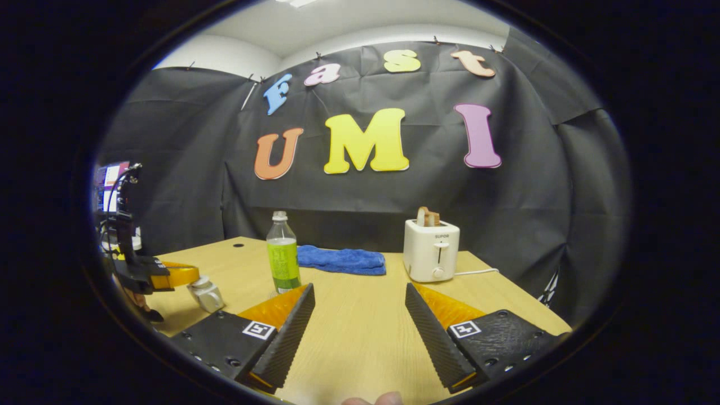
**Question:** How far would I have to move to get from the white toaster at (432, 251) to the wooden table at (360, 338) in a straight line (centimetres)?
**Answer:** about 25.1 centimeters

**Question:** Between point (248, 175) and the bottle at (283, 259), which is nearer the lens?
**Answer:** the bottle at (283, 259)

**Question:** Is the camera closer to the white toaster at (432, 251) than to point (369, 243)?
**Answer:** yes

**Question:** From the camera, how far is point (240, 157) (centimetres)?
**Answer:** about 95.8 centimeters

